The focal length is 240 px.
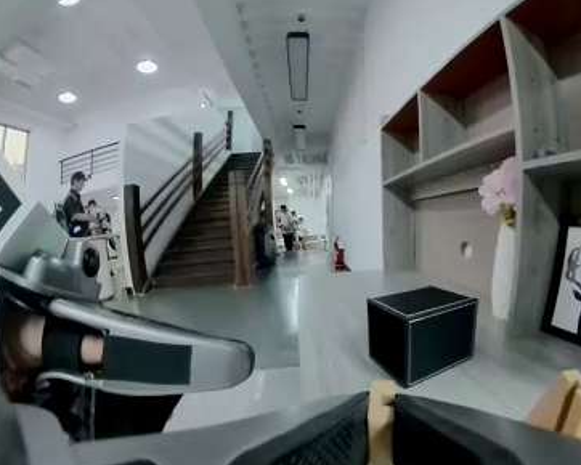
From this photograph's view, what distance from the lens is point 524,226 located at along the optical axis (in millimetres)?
235

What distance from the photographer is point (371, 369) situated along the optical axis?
25.7 centimetres

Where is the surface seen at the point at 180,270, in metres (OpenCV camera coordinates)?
(-1.448, 0.447, 3.264)

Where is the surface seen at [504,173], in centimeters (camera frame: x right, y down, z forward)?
(34.6, -12.0, 30.4)

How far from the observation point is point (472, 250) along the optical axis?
50.0cm

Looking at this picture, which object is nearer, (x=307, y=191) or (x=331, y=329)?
(x=331, y=329)

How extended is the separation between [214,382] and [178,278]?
10.945 ft

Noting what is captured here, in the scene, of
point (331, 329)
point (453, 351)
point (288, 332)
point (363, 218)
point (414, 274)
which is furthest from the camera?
point (363, 218)

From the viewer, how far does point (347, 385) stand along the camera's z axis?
0.235 meters

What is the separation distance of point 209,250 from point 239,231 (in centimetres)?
81.4

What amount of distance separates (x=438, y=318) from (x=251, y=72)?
3.392 metres

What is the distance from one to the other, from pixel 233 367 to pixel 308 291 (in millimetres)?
576

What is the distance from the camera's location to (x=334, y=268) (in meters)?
3.164

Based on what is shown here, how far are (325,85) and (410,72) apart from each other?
8.053ft

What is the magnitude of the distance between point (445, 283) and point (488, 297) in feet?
0.568

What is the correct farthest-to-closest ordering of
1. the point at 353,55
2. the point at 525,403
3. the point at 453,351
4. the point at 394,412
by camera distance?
1. the point at 353,55
2. the point at 453,351
3. the point at 525,403
4. the point at 394,412

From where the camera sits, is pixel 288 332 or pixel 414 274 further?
pixel 288 332

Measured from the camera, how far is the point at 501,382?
0.163 metres

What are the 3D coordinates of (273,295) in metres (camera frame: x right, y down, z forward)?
(-0.174, 0.585, 2.299)

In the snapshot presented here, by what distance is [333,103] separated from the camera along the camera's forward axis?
348.4 cm

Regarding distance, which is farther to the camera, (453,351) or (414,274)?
(414,274)

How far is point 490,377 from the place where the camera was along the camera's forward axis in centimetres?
17.8

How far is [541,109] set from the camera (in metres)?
0.231
